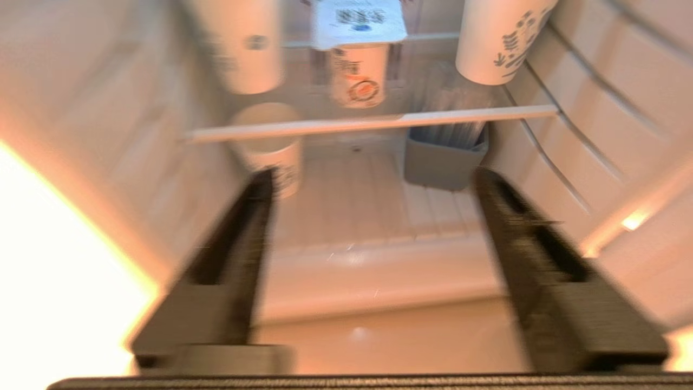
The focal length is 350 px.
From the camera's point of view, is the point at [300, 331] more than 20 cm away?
yes
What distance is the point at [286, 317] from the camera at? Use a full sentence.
In camera coordinates, the point at [286, 317] has a depth of 34.7 cm.
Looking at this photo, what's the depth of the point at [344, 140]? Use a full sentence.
The point at [344, 140] lies at roughly 45.3 cm from the camera.
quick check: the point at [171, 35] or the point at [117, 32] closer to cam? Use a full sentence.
Between the point at [171, 35] and the point at [117, 32], the lens is nearest to the point at [117, 32].
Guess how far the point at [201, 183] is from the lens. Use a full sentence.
The range from the camera to the point at [201, 183] is 29.7 cm.
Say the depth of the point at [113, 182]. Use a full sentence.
From the look of it, the point at [113, 182] is 18.8 cm from the camera.
